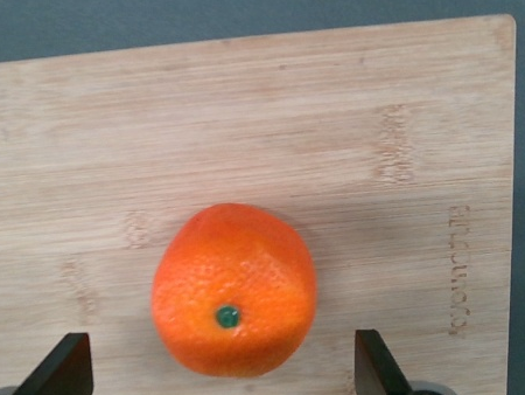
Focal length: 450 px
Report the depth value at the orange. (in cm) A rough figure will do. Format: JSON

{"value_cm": 17}

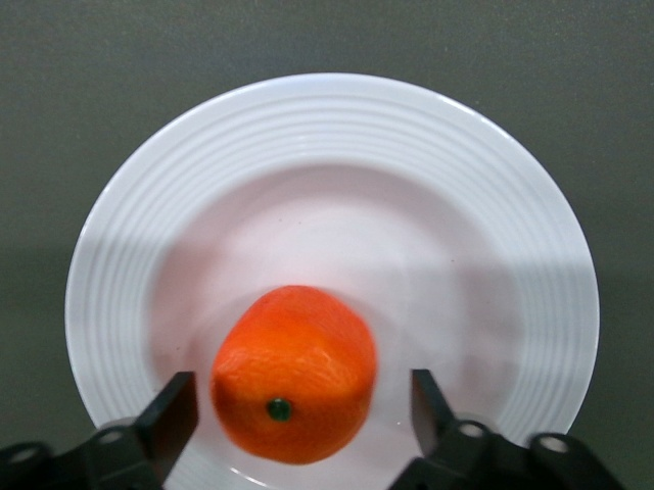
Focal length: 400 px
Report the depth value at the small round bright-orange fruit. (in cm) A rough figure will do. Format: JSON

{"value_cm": 14}

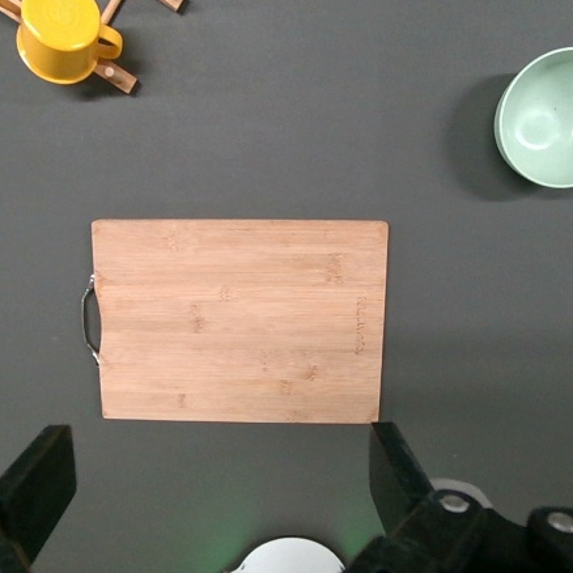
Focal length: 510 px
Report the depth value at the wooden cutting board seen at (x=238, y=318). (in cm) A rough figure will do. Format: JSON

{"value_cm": 58}

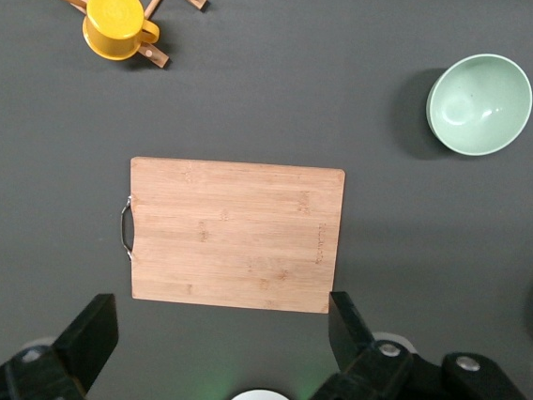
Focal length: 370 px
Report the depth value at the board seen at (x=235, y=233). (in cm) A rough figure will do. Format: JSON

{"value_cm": 58}

